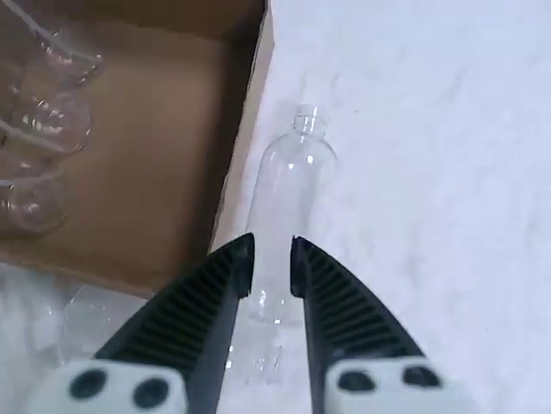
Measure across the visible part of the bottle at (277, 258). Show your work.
Real size ≈ 16.3 cm
Opposite edges: (251, 382), (310, 105)
Apparent size = √((310 − 251)² + (382 − 105)²) = 283 px
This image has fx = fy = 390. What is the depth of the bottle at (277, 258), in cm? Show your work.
Depth = focal length × real size ÷ apparent size = 390 × 16.3 ÷ 283 = 22.5 cm
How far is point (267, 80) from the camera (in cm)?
24.2
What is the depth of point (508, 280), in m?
0.217
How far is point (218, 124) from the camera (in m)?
0.240
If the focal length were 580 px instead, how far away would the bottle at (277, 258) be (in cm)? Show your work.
Depth = focal length × real size ÷ apparent size = 580 × 16.3 ÷ 283 = 33.4 cm
